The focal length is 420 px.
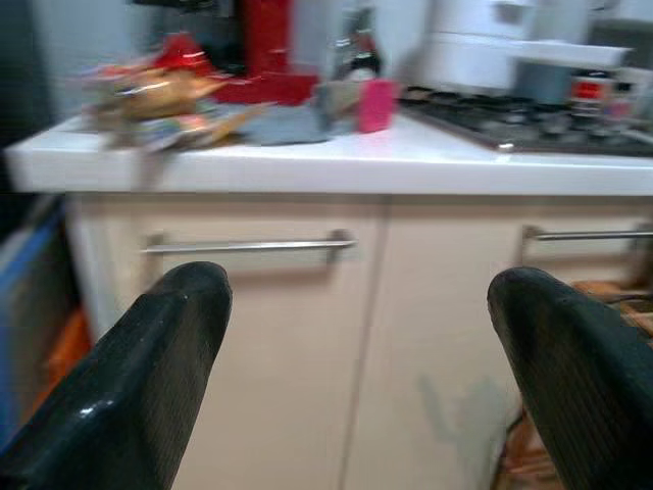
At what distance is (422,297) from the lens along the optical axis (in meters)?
0.518

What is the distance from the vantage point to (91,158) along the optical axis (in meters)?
0.328

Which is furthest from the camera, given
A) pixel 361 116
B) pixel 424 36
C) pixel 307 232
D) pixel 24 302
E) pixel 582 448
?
pixel 424 36

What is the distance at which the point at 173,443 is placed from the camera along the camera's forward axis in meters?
0.070

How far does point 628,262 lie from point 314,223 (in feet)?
1.541

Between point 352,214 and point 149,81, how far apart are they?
221mm

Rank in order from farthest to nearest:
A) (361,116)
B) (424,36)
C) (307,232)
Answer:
(424,36) > (361,116) > (307,232)

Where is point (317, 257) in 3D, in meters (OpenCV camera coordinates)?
(-0.011, 0.013, 0.443)

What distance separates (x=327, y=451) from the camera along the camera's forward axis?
62.2 cm

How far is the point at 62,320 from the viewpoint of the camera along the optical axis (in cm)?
40.1

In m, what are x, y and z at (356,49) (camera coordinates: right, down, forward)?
(0.053, -0.371, 0.779)

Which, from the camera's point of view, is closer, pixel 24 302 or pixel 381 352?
pixel 24 302

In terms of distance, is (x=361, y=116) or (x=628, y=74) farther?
(x=628, y=74)

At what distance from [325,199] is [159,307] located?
0.346 metres

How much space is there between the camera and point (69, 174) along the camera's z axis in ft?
1.082

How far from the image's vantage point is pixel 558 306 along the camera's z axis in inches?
3.05

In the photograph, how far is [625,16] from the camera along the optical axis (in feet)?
3.025

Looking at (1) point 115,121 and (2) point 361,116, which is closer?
(1) point 115,121

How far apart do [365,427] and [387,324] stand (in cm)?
19.5

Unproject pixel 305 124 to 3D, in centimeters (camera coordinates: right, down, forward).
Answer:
(-2.8, -14.7, 50.0)

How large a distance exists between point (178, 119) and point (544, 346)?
0.325 metres

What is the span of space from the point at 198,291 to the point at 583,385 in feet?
0.231

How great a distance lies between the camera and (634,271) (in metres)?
0.580
